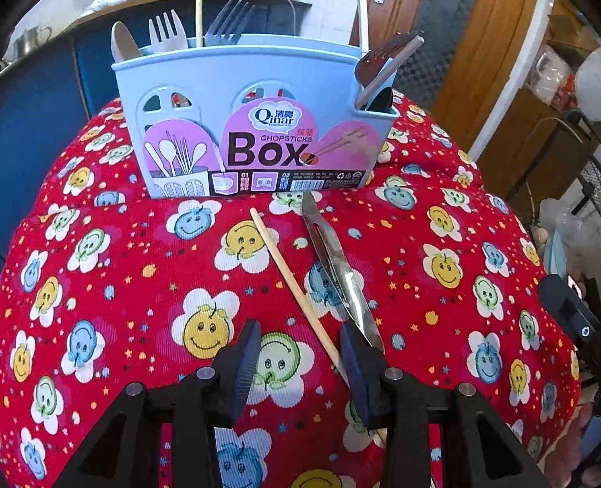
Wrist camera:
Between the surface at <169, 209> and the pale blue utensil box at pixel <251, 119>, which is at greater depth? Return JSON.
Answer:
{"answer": "surface at <169, 209>"}
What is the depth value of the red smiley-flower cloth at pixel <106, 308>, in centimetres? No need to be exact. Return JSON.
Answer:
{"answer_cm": 11}
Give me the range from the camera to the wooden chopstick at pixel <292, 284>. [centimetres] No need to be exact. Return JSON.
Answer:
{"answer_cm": 13}
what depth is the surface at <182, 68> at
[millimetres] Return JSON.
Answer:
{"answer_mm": 97}
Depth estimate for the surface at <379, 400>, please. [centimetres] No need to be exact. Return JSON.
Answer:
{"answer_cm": 6}
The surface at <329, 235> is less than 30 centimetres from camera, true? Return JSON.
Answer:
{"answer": true}
